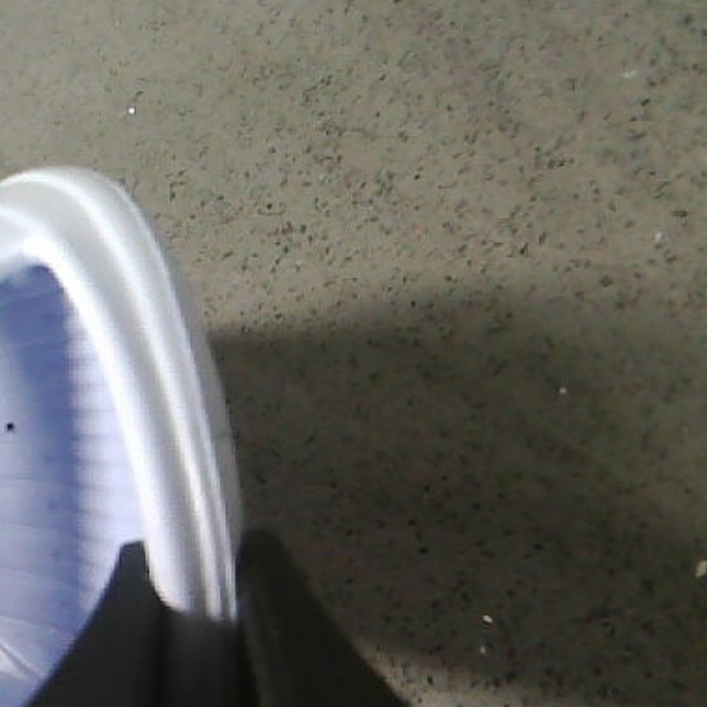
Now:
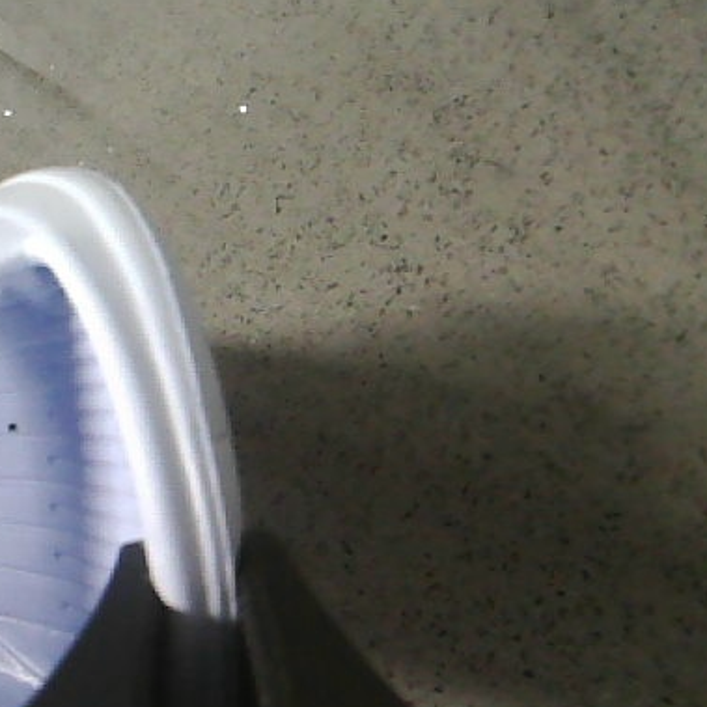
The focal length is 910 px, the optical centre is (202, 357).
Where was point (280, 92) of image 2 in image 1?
[165, 92]
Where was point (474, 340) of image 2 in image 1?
[356, 281]
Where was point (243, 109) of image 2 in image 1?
[131, 111]
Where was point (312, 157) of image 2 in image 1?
[199, 145]
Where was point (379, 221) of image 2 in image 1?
[264, 192]
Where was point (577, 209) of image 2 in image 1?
[431, 158]
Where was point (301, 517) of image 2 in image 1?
hidden
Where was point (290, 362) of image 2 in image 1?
hidden
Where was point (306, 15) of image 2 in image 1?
[183, 22]
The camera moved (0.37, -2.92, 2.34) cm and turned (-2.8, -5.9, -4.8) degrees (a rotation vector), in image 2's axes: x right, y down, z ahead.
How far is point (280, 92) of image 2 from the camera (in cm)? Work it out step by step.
In image 1: (165, 92)
Lens distortion: small
Corrected for the turn = (165, 92) rotated by (2.8, 5.9, 4.8) degrees = (283, 44)
Shift in y = 44 - 92 = -48 px
Pixels from centre = 44 - 357 = -313 px
Depth = (focal length * move down - pixels from centre * move ahead) / shift = (910 * (-2.92) - (-313) * 2.34) / (-48) = (-2657.2 - (-732.42)) / (-48) = -1924.78 / (-48) = 40.1 cm
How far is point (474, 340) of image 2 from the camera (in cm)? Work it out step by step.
In image 1: (356, 281)
Lens distortion: small
Corrected for the turn = (356, 281) rotated by (2.8, 5.9, 4.8) degrees = (463, 251)
Shift in y = 251 - 340 = -89 px
Pixels from centre = 251 - 357 = -106 px
Depth = (focal length * move down - pixels from centre * move ahead) / shift = (910 * (-2.92) - (-106) * 2.34) / (-89) = (-2657.2 - (-248.04)) / (-89) = -2409.16 / (-89) = 27.1 cm
